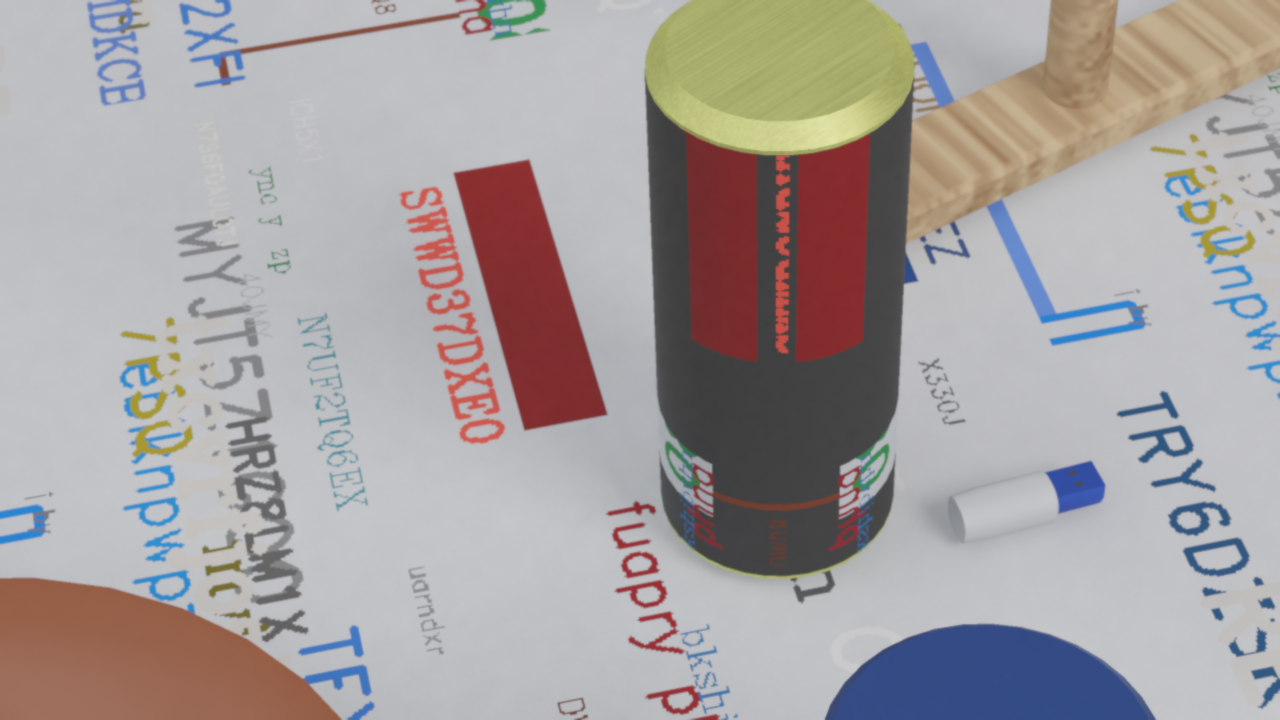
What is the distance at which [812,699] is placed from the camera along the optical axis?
1.993 ft

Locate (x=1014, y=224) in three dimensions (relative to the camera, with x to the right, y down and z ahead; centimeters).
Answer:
(9.4, -3.4, 71.0)

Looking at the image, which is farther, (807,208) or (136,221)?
(136,221)

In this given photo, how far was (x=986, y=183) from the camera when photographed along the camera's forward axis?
0.707 meters

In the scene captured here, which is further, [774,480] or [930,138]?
[930,138]

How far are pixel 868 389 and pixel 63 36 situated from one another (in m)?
0.291

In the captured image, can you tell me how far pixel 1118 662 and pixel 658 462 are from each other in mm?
117

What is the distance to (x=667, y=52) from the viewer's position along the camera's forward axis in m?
0.552

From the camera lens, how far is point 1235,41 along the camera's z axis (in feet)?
2.426

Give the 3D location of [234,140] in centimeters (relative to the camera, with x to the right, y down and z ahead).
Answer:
(-10.7, -5.8, 74.2)

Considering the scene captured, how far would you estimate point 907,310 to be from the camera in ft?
2.264

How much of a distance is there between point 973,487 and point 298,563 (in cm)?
15.5

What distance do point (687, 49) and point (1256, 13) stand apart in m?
0.250

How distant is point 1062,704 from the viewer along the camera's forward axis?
48.4cm

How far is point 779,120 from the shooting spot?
1.760ft

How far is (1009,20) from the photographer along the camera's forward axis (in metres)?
0.767

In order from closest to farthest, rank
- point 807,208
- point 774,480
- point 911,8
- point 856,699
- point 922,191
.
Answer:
1. point 856,699
2. point 807,208
3. point 774,480
4. point 922,191
5. point 911,8
